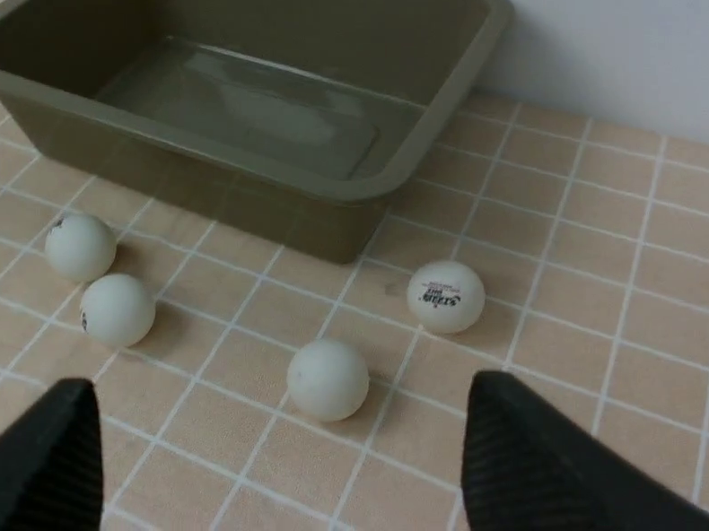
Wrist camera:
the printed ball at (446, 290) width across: 3.8 cm
